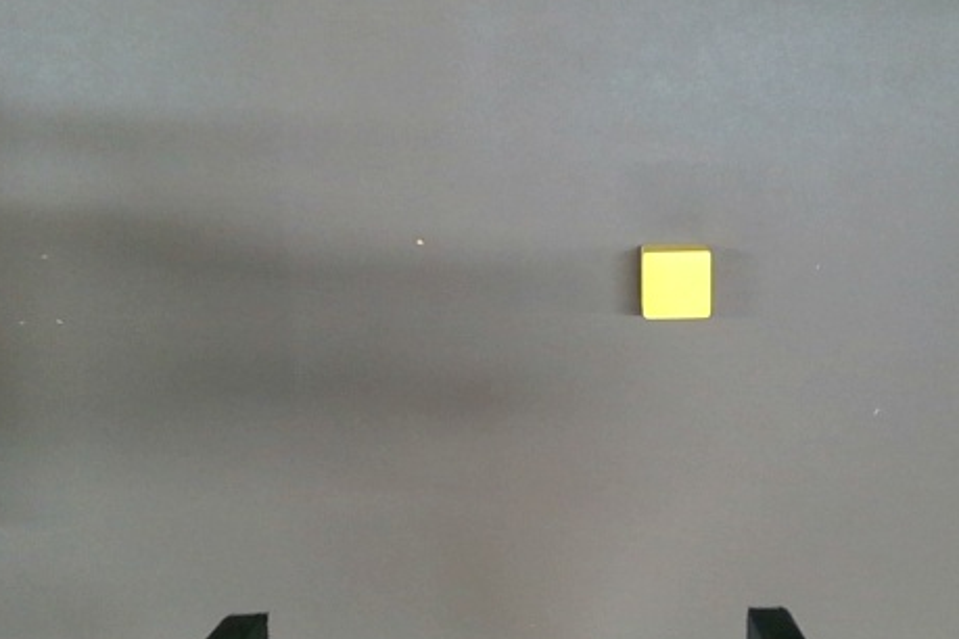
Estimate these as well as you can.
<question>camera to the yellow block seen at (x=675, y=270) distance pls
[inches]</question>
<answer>23.2in</answer>
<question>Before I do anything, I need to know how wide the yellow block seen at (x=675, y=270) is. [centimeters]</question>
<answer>5.0cm</answer>
